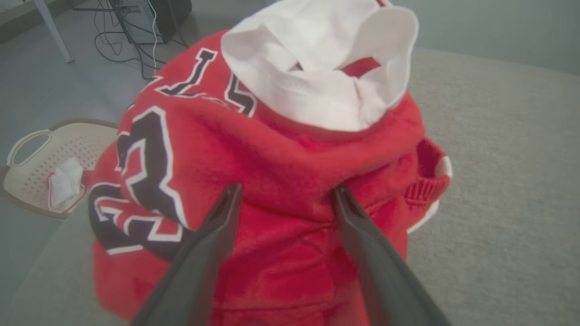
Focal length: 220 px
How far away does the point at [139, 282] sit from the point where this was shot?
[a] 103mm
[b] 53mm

a

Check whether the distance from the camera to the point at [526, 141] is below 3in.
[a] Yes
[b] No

b

